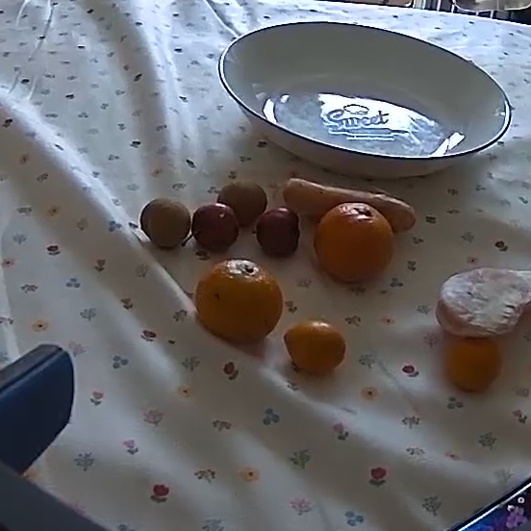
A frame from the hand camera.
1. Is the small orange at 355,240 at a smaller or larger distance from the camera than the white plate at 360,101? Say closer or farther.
closer
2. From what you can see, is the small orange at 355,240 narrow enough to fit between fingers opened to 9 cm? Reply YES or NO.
YES
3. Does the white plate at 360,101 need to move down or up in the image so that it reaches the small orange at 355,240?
down
